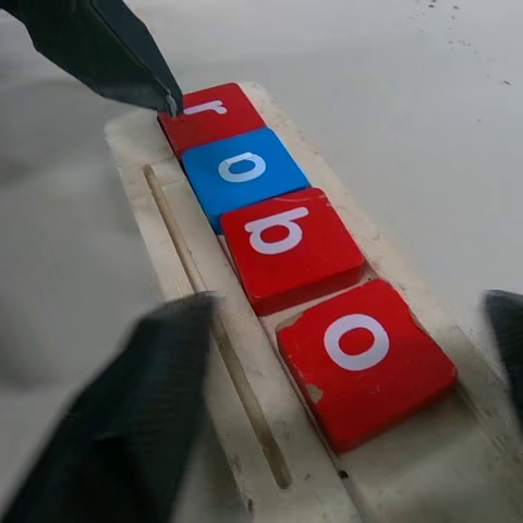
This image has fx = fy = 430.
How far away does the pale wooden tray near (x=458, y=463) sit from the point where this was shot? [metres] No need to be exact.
0.08 m
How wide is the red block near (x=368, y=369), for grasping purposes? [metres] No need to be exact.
0.03 m
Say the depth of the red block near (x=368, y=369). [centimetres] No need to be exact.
9 cm
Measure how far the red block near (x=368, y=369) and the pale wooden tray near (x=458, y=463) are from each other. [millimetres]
25 mm
